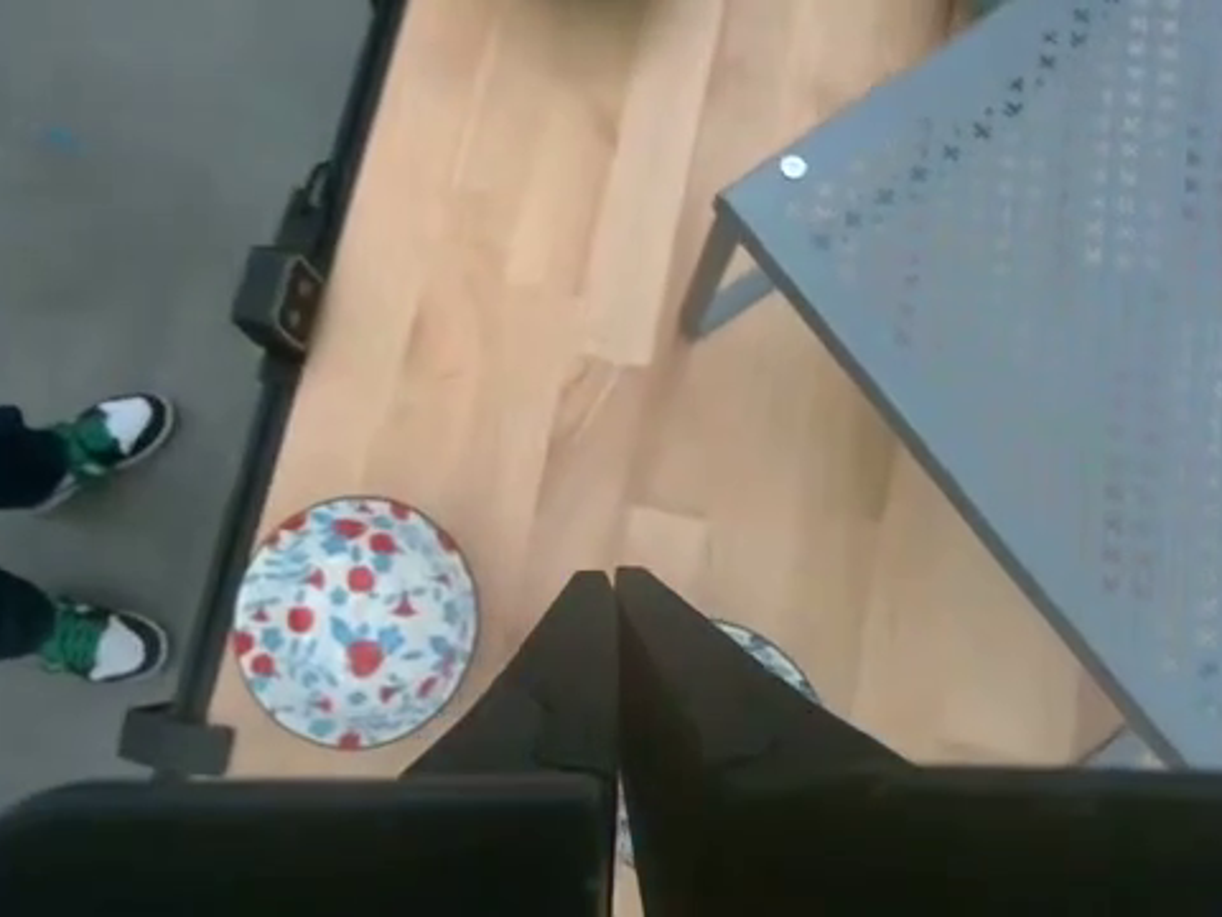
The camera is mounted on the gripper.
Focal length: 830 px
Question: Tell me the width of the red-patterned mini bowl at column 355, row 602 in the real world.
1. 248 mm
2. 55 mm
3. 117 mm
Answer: 3

